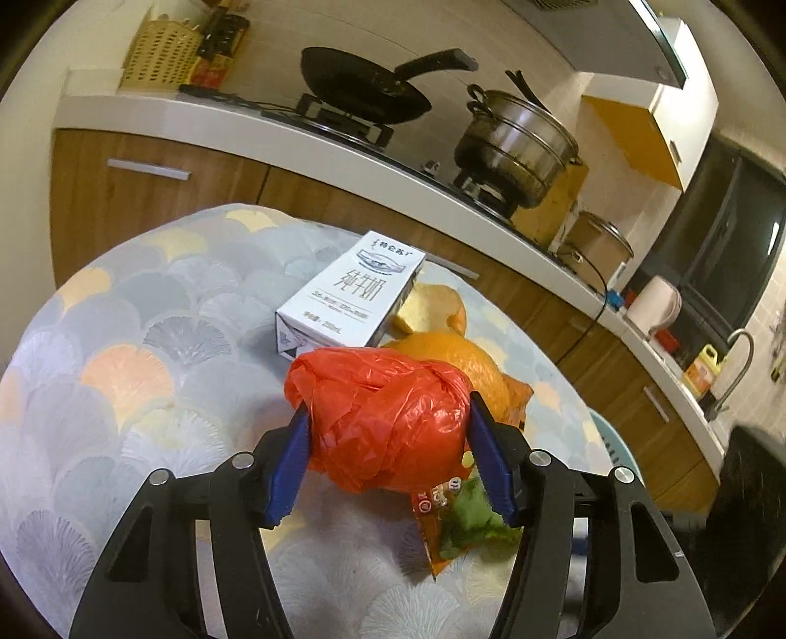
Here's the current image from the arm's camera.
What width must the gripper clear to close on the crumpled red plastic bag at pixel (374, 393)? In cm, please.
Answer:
about 5.7 centimetres
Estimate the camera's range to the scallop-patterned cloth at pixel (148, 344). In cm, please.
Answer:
about 13.0 centimetres
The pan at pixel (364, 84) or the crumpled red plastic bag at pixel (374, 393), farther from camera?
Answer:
the pan
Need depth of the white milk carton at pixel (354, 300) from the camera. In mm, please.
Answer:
about 185 millimetres
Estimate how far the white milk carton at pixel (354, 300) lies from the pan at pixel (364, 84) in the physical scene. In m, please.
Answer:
about 0.468 metres
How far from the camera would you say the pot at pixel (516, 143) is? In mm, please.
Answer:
about 571 millimetres
